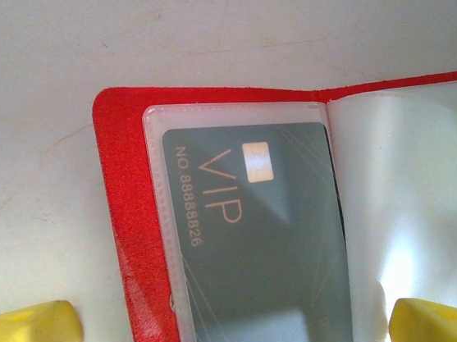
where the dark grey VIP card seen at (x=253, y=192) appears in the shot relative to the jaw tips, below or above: above
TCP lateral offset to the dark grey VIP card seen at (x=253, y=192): 7 mm to the right
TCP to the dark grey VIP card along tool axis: 20 mm
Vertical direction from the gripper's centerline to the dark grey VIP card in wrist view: up
